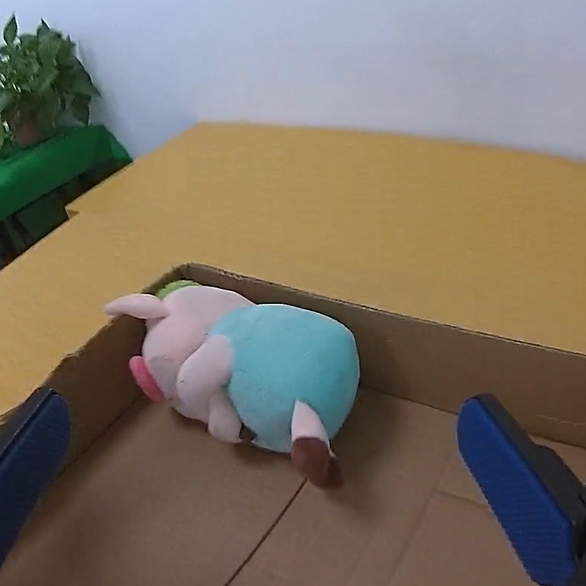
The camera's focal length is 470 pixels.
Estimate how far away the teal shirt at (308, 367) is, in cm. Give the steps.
True size ≈ 8.5 cm
Edge pixels: (226, 391), (356, 353)
Size in pixels = √((356 − 226)² + (391 − 353)²) = 135 px
Distance from the camera = focal length × true size ÷ size in pixels = 470 × 8.5 ÷ 135 = 29.6 cm
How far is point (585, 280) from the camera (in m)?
0.41
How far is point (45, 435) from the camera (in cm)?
9.4
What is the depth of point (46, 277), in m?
0.60
